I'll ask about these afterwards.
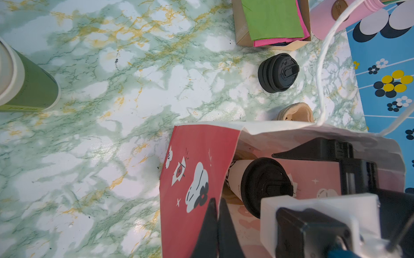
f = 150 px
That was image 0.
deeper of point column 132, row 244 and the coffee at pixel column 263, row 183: point column 132, row 244
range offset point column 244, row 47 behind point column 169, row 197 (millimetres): 193
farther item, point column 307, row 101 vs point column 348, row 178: point column 307, row 101
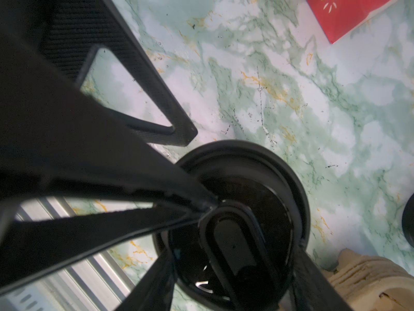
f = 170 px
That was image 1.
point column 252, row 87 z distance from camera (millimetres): 187
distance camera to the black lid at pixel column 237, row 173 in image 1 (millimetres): 80
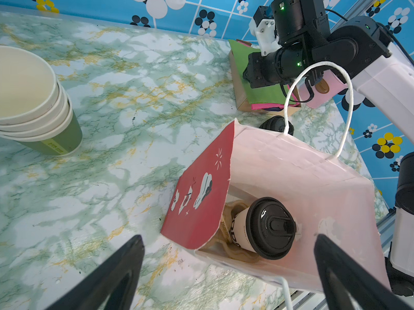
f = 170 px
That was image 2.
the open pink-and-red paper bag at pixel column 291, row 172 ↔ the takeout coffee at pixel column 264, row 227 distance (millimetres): 91
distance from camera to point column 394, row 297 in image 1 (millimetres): 152
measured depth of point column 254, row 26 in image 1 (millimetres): 179
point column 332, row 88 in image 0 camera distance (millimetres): 489
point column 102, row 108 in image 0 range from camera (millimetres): 284
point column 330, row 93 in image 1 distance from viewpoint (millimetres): 177
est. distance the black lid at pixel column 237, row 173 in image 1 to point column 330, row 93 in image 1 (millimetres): 174
